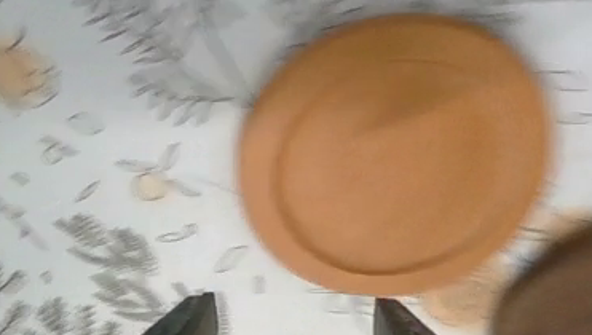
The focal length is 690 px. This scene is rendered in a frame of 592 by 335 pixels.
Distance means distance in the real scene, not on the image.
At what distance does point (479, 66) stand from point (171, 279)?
0.114 m

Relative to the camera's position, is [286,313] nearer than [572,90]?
No

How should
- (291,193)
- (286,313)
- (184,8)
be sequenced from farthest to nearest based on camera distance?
(286,313), (291,193), (184,8)

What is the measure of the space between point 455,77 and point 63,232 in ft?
0.406

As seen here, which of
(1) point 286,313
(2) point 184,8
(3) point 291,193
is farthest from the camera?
(1) point 286,313

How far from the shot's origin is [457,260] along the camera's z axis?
219mm

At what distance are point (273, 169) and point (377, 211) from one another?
35 millimetres

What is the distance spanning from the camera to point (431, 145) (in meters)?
0.199

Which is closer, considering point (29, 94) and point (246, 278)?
point (29, 94)

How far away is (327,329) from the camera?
231mm

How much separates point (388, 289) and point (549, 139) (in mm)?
68

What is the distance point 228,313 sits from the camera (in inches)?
8.91

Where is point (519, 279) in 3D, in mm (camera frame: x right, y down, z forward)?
(73, 37, 222)

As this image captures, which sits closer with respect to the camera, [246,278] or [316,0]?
[316,0]

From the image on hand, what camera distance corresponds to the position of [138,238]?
0.210 m

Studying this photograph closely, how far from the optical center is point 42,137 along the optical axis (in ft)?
0.630

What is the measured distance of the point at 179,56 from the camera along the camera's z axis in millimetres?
183

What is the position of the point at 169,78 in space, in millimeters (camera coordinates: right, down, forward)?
(-34, -23, 185)

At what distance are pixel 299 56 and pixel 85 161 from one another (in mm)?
68

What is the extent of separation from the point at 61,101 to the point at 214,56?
44 mm

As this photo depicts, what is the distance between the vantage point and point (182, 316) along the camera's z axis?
12.3cm

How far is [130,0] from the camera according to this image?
0.574 ft

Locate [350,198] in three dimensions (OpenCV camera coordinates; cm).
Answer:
(1.6, 1.0, 20.6)
